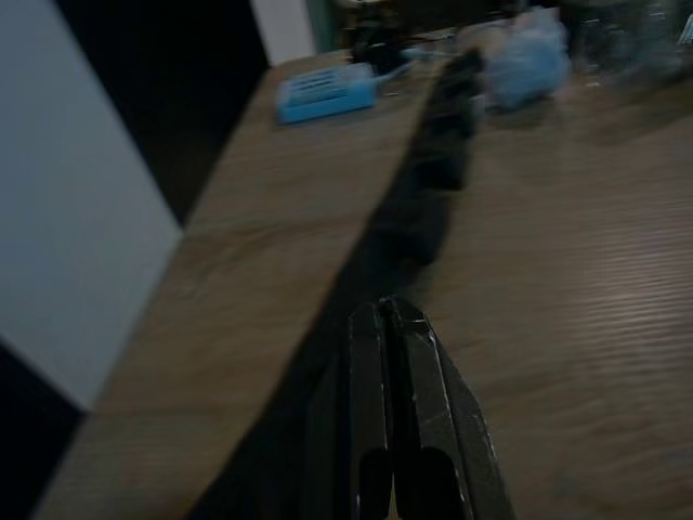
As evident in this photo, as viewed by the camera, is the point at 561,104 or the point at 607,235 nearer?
the point at 607,235

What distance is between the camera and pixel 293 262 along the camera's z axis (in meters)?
0.247

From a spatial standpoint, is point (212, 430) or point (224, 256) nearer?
point (212, 430)

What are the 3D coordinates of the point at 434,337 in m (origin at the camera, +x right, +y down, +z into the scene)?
(0.015, 0.015, 0.084)

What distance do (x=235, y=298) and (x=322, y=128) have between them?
0.638 ft

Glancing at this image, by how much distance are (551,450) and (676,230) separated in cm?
13.4

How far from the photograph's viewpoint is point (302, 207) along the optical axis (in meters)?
0.288

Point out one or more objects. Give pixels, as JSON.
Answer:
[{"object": "black cable chain", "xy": [434, 185]}]

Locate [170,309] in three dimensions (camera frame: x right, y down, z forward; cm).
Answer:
(-9.7, 2.7, 23.6)

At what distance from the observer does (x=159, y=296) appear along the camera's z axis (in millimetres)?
246

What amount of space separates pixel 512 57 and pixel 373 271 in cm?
21.8

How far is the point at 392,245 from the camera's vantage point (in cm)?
20.0

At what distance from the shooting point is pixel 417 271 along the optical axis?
217 mm

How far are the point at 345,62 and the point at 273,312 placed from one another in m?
0.280

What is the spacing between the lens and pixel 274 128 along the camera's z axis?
392mm

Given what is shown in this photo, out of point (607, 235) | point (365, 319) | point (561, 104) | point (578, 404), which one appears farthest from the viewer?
point (561, 104)

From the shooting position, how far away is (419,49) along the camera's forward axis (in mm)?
408

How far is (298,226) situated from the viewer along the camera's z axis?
272 millimetres
